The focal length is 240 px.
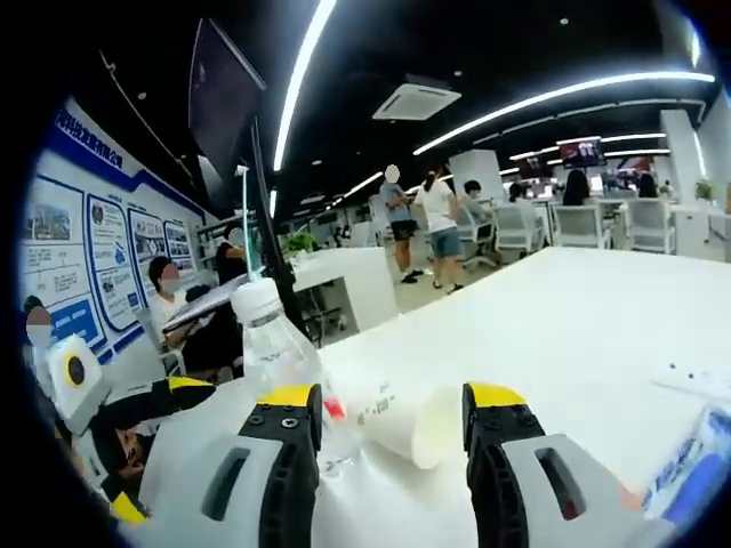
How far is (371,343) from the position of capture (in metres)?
0.41

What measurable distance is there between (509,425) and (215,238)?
4987mm

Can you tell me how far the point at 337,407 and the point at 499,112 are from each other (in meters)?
4.75

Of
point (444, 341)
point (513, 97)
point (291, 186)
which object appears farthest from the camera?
point (291, 186)

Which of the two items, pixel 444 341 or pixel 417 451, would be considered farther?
pixel 444 341

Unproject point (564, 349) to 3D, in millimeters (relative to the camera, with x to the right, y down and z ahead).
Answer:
(227, 93, 242)

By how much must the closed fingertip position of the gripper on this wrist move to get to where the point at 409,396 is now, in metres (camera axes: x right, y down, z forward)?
(0.003, 0.031, 0.033)

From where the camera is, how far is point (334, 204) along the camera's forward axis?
5.00 m

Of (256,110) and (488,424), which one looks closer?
(488,424)

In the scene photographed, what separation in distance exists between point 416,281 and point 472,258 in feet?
3.12

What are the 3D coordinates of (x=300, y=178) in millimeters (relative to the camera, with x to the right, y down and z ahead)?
(-1936, -2172, 4716)

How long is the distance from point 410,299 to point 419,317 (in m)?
2.46

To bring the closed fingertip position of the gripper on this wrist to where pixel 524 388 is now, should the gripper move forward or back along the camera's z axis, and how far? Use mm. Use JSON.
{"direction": "forward", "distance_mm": 83}

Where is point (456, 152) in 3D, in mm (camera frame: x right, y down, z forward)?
(1485, -2796, 4720)

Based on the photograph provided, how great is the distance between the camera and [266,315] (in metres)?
0.12

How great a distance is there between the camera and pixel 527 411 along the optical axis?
7.1 cm

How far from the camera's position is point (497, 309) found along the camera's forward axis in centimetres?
41.5

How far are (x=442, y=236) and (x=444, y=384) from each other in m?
2.75

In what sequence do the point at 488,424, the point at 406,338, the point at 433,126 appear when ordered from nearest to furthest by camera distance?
the point at 488,424
the point at 406,338
the point at 433,126

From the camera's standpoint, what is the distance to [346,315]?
2.06m

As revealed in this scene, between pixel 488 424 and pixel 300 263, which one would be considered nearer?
pixel 488 424

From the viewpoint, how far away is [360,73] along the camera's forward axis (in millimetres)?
2158

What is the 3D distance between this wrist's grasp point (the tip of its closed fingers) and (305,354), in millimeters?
65

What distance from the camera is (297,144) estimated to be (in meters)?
3.61

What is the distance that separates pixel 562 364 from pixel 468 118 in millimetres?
4735

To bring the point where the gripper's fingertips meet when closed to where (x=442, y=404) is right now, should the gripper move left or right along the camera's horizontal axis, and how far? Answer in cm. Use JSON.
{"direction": "right", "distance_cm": 2.8}

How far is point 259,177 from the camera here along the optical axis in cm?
58.1
